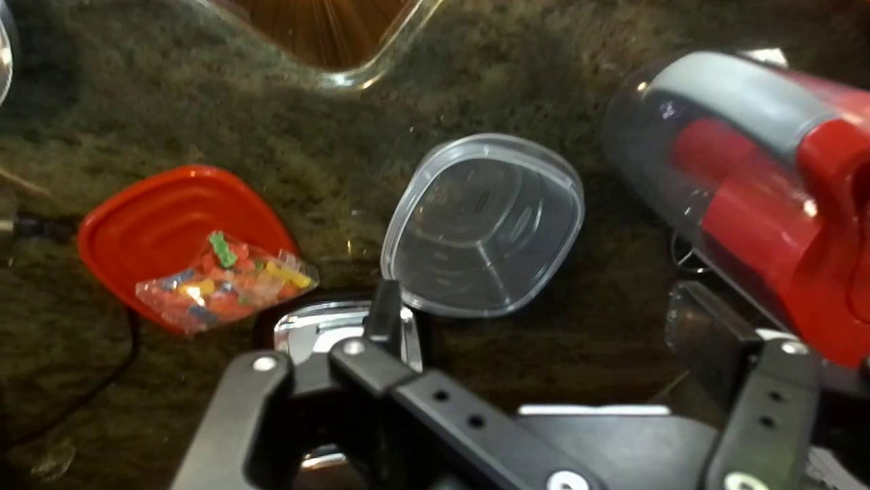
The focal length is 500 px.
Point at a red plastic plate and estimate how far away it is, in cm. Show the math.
Location: (143, 232)
Opposite edges: (110, 289), (253, 191)
Size in the image = √((253 − 110)² + (289 − 191)²) = 173 px
Actual size ≈ 15.4 cm
Distance from the camera = focal length × actual size / size in the image = 500 × 15.4 / 173 = 44.5 cm
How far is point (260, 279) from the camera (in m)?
0.444
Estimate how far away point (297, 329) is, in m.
0.458
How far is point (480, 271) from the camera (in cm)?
48.5
